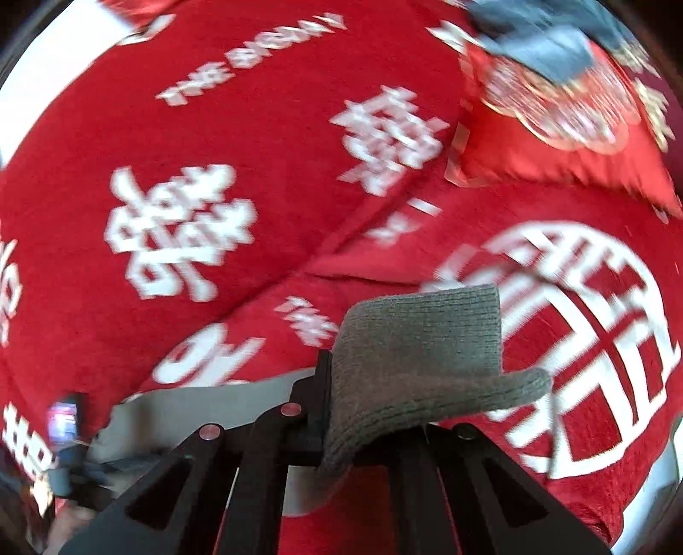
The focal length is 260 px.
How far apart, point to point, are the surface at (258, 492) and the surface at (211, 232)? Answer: 30.9cm.
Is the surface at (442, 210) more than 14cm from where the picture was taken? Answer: Yes.
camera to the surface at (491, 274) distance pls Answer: 22.9cm.
